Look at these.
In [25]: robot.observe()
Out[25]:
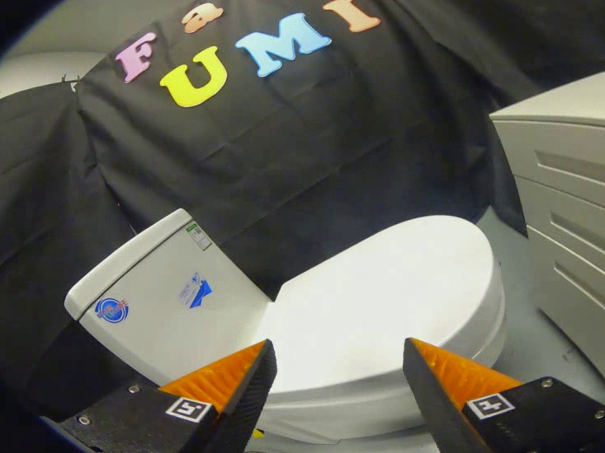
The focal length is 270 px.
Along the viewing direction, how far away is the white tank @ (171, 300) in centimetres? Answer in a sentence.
The camera is 36.5 centimeters from the white tank @ (171, 300).
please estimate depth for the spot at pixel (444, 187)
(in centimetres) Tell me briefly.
Somewhere near 94.8 centimeters.
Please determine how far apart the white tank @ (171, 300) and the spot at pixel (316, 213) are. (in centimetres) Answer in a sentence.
I get 73.4 centimeters.
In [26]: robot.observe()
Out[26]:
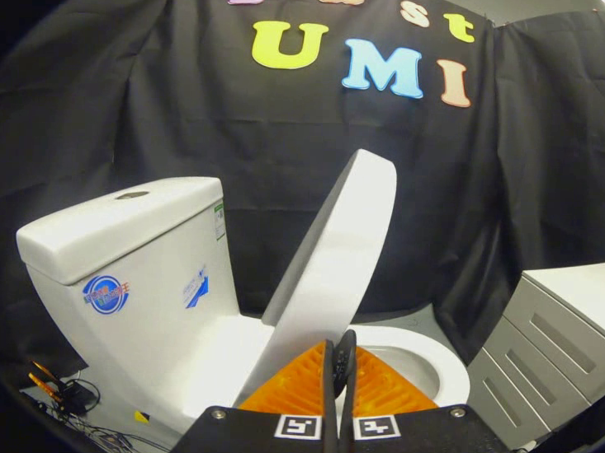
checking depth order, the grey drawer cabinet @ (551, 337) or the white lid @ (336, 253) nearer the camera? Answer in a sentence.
The white lid is in front.
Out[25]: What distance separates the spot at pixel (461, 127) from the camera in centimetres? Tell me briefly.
Maybe 87.4 centimeters.
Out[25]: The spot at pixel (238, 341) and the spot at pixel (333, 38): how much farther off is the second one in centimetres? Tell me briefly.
43.9 centimeters behind.
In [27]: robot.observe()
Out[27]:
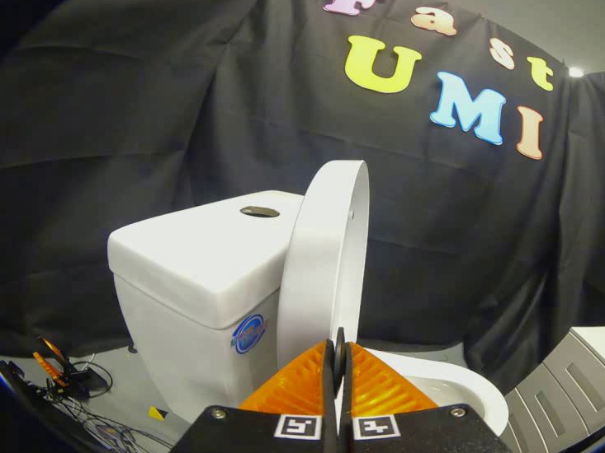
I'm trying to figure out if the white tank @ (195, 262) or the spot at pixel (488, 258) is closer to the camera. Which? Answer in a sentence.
The white tank @ (195, 262) is closer to the camera.
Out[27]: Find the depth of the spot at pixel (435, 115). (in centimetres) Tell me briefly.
Depth: 87.7 centimeters.
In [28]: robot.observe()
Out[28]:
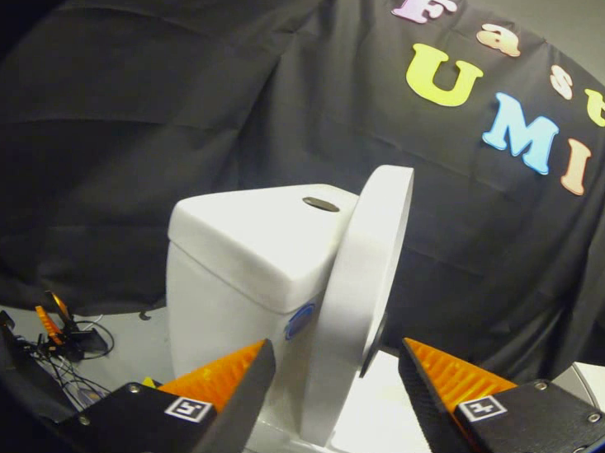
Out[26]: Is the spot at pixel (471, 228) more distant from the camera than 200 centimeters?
nope
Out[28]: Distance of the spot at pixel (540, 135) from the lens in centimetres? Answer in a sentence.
The spot at pixel (540, 135) sits about 74.1 centimeters away.
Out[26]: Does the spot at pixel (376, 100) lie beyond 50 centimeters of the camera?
yep
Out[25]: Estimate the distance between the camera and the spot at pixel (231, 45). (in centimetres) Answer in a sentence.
It's roughly 92.1 centimeters from the lens.
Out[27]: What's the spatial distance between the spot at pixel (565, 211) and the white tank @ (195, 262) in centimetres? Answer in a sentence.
They're about 128.8 centimeters apart.
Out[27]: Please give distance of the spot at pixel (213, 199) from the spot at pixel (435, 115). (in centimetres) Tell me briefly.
Just about 91.2 centimeters.
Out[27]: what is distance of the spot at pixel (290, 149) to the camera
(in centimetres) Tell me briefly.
93.6 centimeters, roughly.
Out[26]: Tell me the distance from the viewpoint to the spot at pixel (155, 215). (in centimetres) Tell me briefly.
24.7 centimeters, roughly.
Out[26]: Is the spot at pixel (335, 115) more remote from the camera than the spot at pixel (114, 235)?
yep
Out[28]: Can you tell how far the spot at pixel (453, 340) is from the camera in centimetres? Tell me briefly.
Around 94.0 centimeters.
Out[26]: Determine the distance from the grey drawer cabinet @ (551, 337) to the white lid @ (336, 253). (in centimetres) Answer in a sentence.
That's roughly 45.8 centimeters.
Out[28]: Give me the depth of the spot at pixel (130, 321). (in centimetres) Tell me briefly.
75.4 centimeters or so.
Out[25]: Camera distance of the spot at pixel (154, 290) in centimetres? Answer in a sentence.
I'd estimate 34.9 centimeters.
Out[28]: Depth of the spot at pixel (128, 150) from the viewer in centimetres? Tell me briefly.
Roughly 65.7 centimeters from the viewpoint.
